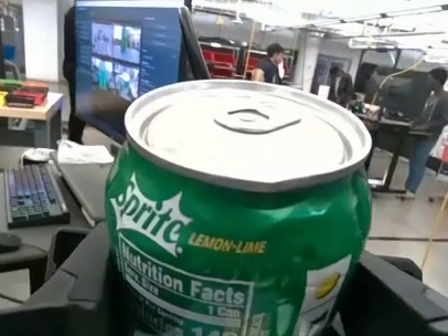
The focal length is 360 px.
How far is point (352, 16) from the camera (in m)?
4.052
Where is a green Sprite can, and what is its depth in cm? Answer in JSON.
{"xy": [238, 191], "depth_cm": 6.3}
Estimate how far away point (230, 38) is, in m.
4.340
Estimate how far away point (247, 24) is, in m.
4.277
